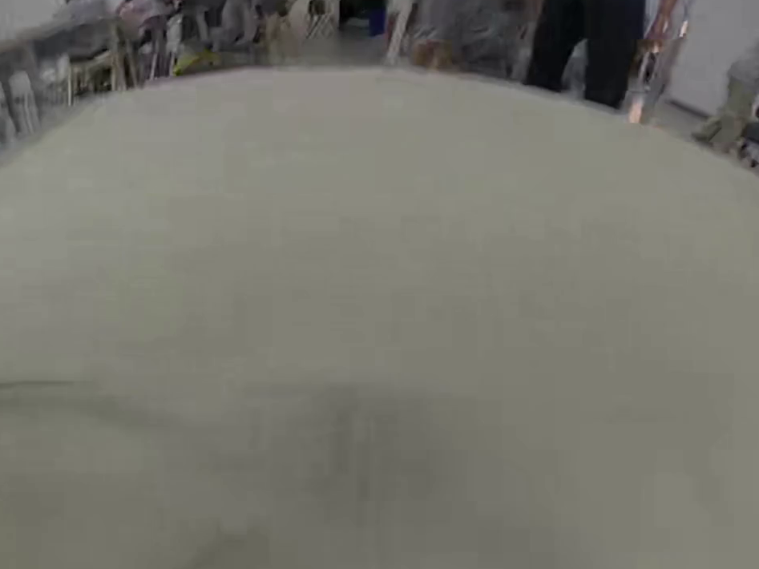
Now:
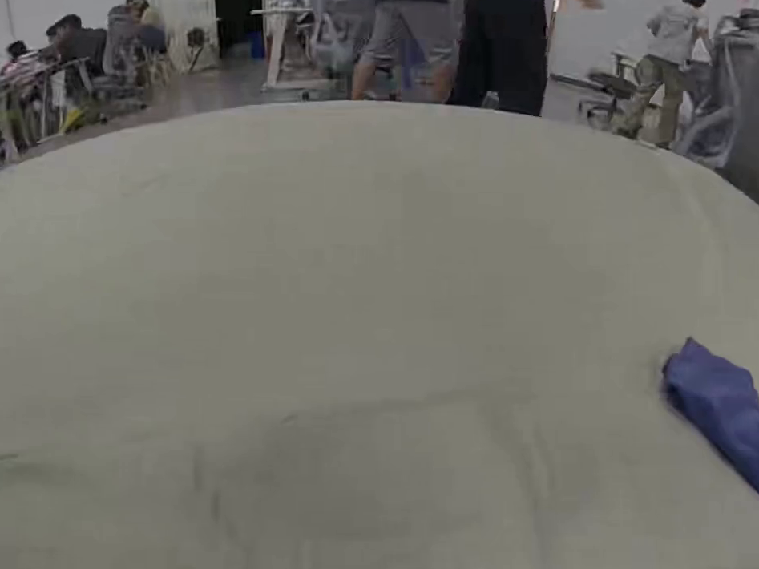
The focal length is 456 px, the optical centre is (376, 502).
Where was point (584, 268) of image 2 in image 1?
[740, 299]
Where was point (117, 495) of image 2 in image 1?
[212, 467]
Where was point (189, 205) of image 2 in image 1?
[314, 150]
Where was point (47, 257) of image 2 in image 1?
[144, 181]
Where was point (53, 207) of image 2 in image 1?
[154, 136]
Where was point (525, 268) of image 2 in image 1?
[687, 286]
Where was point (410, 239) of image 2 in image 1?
[569, 228]
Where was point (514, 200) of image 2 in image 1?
[664, 212]
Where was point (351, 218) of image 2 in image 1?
[501, 194]
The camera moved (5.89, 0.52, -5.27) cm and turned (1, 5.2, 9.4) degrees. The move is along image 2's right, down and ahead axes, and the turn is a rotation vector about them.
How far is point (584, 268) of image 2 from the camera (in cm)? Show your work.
Match in image 1: (740, 299)
Lens distortion: too large to triangulate
Depth ≈ 37.5 cm
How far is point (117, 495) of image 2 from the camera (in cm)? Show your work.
Match in image 1: (212, 467)
Lens distortion: too large to triangulate
Depth ≈ 23.3 cm
